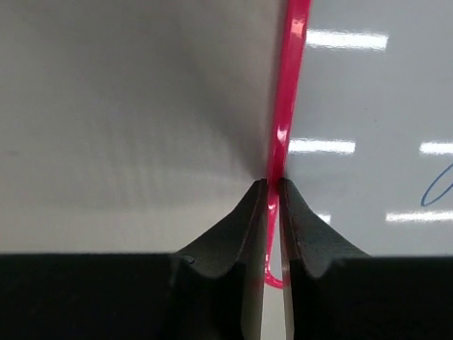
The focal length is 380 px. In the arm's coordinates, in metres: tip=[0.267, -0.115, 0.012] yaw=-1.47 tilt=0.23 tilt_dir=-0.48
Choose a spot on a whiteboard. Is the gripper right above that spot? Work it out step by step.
Whiteboard: pixel (409, 60)
Going straight down, the gripper lands at: (272, 185)
Offset right in the picture: about 0.045 m
Offset up in the picture: about 0.052 m
Picture right, in the arm's axes = (cos(yaw), sin(yaw)) = (cos(-1.47), sin(-1.47)) = (0.101, -0.995)
Picture up, in the arm's axes = (-sin(yaw), cos(yaw)) = (0.995, 0.101)
Move = offset right * picture right + offset up * picture up = 0.045 * (0.101, -0.995) + 0.052 * (0.995, 0.101) = (0.056, -0.040) m
Target = tip + move = (0.267, -0.115) + (0.056, -0.040) = (0.323, -0.155) m
Length of the move = sqrt(0.056^2 + (-0.040)^2) = 0.069 m
Lined up (within 0.02 m)? 0.069 >= 0.02, so no
